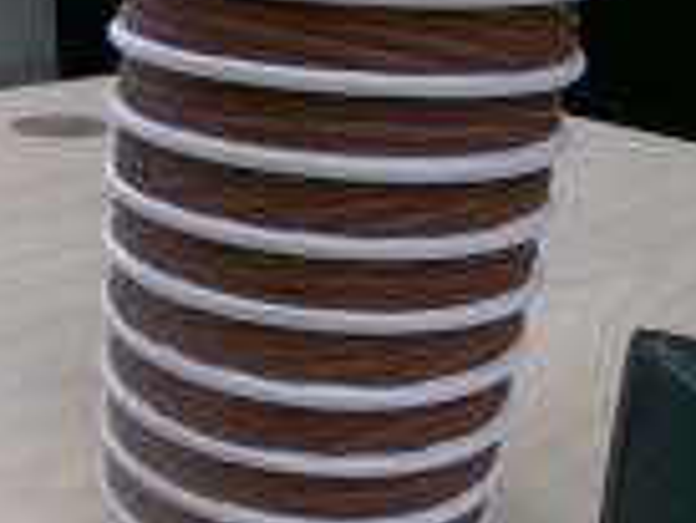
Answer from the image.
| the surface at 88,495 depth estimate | 23.8 cm |
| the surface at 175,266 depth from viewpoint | 20.3 cm |
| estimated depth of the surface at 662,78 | 93.4 cm |
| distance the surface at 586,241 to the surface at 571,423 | 15.8 cm |
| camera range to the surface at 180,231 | 19.7 cm |
